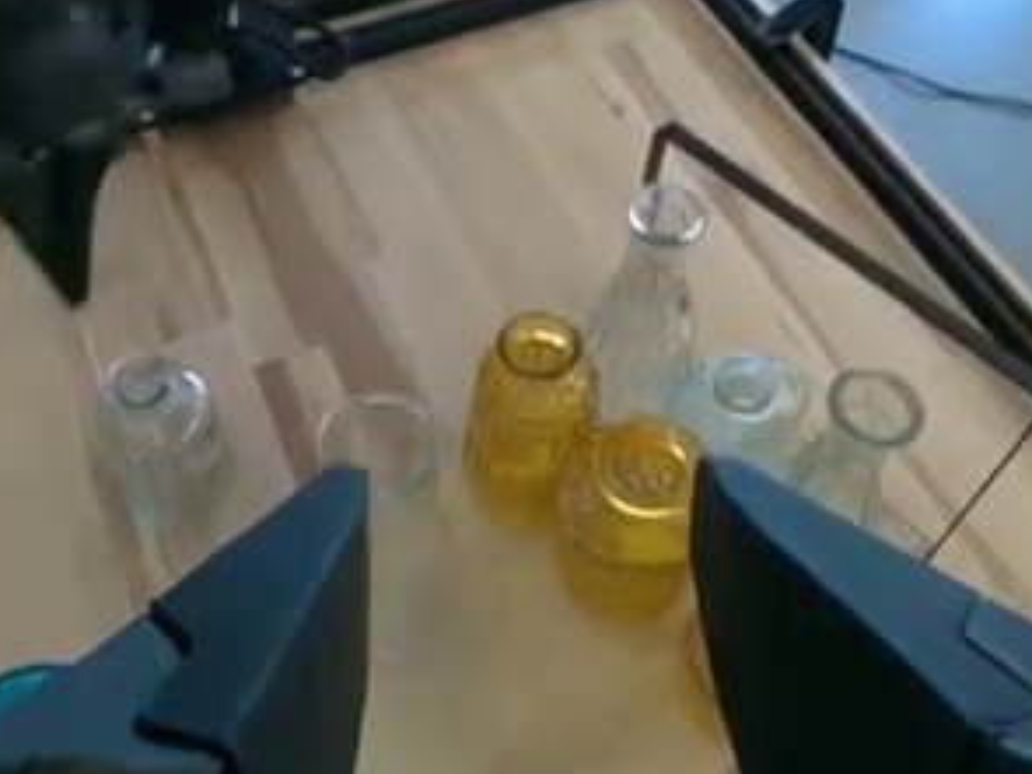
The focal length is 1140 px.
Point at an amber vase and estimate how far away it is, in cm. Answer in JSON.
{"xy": [533, 379], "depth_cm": 48.2}
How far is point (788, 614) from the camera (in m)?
0.08
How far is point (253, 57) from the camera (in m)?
0.78
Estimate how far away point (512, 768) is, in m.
0.49
